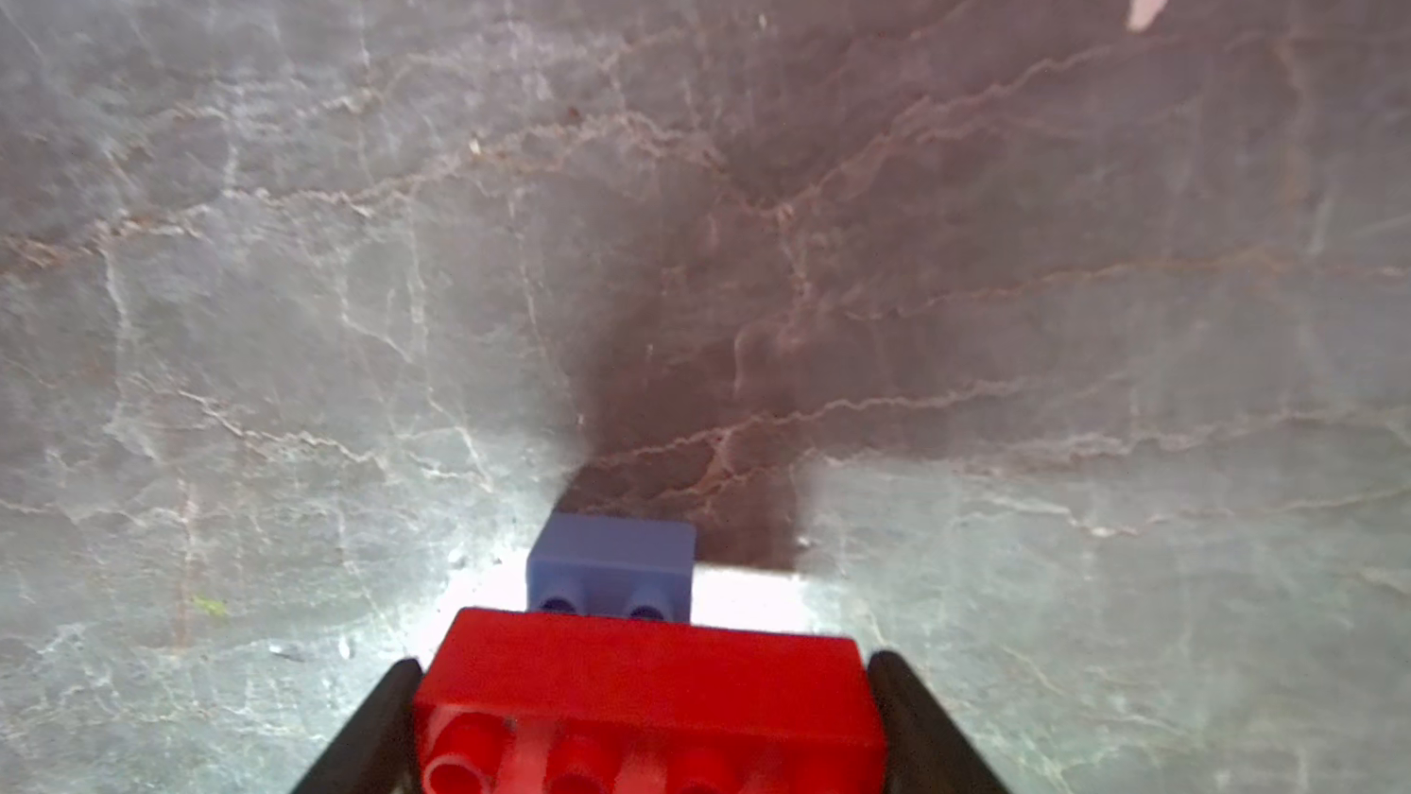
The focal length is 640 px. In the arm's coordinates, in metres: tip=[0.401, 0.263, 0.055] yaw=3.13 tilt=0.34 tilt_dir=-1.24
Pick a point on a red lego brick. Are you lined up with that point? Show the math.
Red lego brick: at (650, 764)
Going straight down, the gripper lands at: (652, 699)
Error right in the picture ≈ 0.002 m
Error up in the picture ≈ 0.001 m
Picture right, in the arm's axes = (cos(yaw), sin(yaw)) = (cos(3.13), sin(3.13)) = (-1.000, 0.012)
Picture up, in the arm's axes = (-sin(yaw), cos(yaw)) = (-0.012, -1.000)
Move = error right × picture right + error up × picture up = 0.002 × (-1.000, 0.012) + 0.001 × (-0.012, -1.000) = (-0.002, -0.001) m
New position = tip + move = (0.401, 0.263) + (-0.002, -0.001) = (0.399, 0.262) m
Distance to move = √((-0.002)² + (-0.001)²) = 0.002 m
Lined up (within 0.02 m)? 0.002 < 0.02, so yes
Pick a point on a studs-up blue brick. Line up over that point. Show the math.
Studs-up blue brick: at (606, 567)
Going straight down, the gripper lands at: (652, 699)
Error right in the picture ≈ -0.011 m
Error up in the picture ≈ 0.009 m
Picture right, in the arm's axes = (cos(yaw), sin(yaw)) = (cos(3.13), sin(3.13)) = (-1.000, 0.012)
Picture up, in the arm's axes = (-sin(yaw), cos(yaw)) = (-0.012, -1.000)
Move = error right × picture right + error up × picture up = -0.011 × (-1.000, 0.012) + 0.009 × (-0.012, -1.000) = (0.011, -0.009) m
New position = tip + move = (0.401, 0.263) + (0.011, -0.009) = (0.412, 0.254) m
Distance to move = √(0.011² + (-0.009)²) = 0.014 m
Lined up before moving (within 0.02 m)? 0.014 < 0.02, so yes
